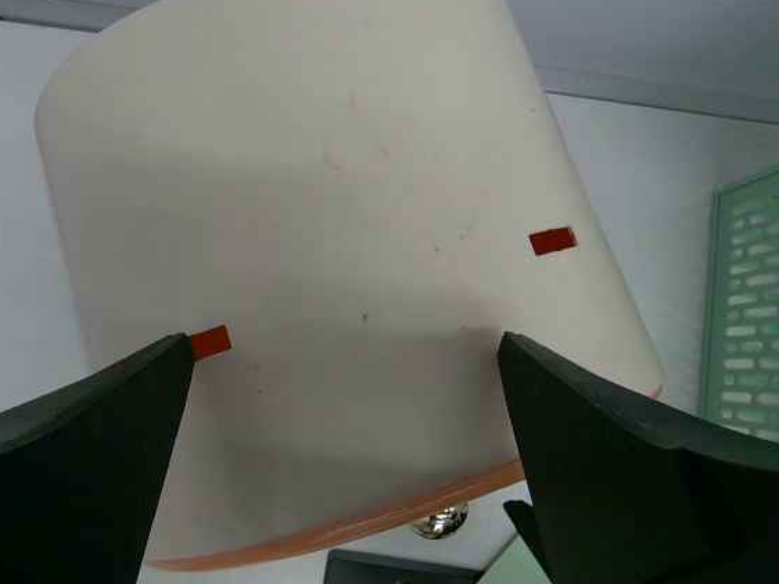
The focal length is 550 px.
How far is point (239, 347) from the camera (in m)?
0.144
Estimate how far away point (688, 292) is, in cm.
42.9
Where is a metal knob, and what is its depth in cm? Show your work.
Pixel: (437, 526)
Opposite edges: (418, 533), (466, 516)
Apparent size = sqrt((466 - 418)^2 + (533 - 516)^2) = 51 px
True size: about 3.6 cm
Distance = focal length * true size / apparent size = 550 * 3.6 / 51 = 38.8 cm
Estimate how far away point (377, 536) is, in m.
0.375
